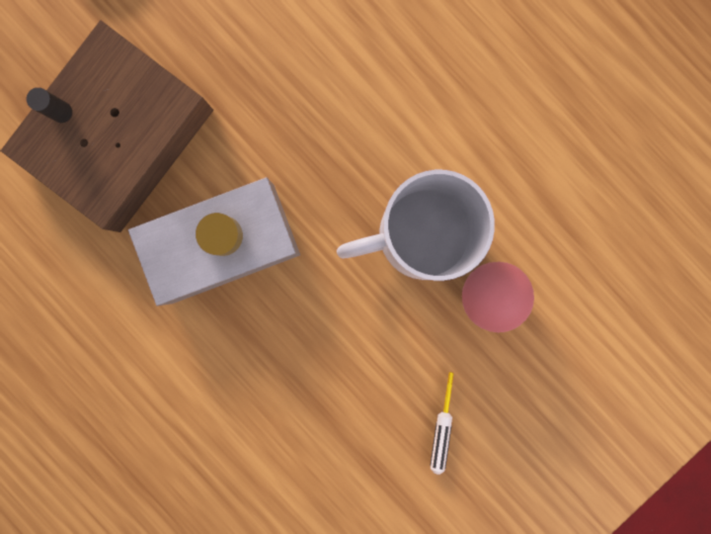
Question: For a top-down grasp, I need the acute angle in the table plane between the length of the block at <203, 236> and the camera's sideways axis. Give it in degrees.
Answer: 21

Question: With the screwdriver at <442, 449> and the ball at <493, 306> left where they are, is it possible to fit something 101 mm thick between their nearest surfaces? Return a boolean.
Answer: False

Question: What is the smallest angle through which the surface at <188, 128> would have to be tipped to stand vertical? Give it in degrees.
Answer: 0

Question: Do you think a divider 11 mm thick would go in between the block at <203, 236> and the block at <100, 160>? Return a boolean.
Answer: True

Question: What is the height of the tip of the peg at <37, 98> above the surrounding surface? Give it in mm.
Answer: 39

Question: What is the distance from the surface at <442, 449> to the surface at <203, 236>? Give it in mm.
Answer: 259

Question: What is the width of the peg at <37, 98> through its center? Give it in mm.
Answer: 17

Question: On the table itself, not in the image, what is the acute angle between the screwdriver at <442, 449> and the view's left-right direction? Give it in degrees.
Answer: 82

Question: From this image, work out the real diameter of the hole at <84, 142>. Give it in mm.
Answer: 7

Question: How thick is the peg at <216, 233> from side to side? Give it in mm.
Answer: 32

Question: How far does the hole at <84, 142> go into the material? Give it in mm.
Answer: 4

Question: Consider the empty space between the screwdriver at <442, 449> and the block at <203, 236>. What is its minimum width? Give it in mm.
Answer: 159

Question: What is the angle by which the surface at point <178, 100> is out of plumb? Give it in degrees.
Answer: 90

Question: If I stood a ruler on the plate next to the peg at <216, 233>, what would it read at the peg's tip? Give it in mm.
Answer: 22

